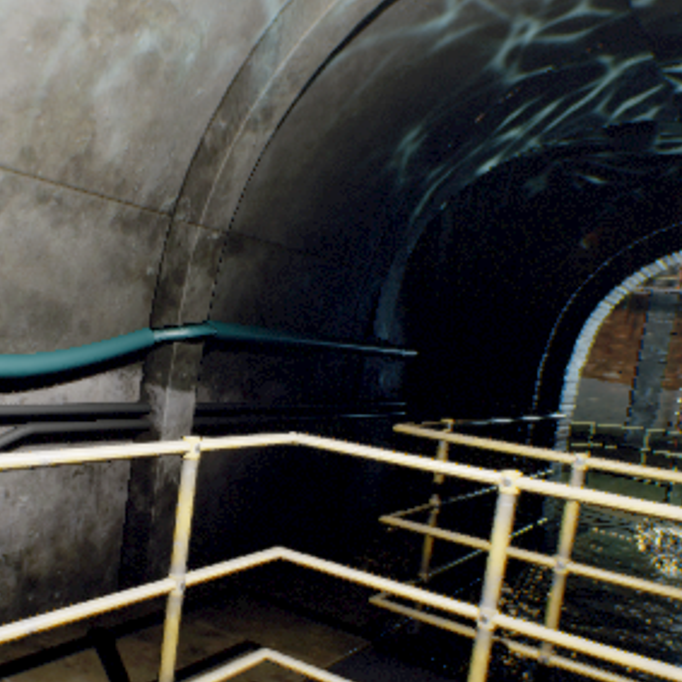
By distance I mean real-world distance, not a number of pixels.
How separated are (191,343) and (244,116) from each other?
4.09 feet

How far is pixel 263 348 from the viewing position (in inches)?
217

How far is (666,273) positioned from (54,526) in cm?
2233

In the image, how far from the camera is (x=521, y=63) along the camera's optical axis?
582 centimetres

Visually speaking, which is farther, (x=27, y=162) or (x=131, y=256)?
(x=131, y=256)

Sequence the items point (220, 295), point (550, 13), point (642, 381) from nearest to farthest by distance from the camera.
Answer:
point (220, 295) → point (550, 13) → point (642, 381)

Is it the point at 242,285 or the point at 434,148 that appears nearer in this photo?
the point at 242,285

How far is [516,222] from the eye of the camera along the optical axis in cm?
991

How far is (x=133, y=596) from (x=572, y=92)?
17.8 feet

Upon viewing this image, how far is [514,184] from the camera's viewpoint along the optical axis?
378 inches

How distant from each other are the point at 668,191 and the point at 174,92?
7450mm

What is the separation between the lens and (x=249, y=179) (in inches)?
175

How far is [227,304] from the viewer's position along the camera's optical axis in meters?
5.03

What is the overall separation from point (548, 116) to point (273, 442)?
15.2 ft

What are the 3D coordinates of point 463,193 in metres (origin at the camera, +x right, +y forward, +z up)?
(1.16, 8.72, 1.47)

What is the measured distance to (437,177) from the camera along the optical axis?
21.7 feet

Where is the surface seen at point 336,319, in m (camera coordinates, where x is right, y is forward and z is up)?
(-0.10, 6.35, 0.15)

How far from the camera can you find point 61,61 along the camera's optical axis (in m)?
3.34

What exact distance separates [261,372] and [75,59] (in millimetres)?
2656

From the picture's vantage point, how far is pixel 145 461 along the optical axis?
14.2 ft

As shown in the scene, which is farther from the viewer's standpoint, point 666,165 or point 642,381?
point 642,381

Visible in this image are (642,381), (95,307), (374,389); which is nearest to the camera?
(95,307)

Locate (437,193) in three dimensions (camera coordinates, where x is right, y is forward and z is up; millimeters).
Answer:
(701, 6819, 1161)
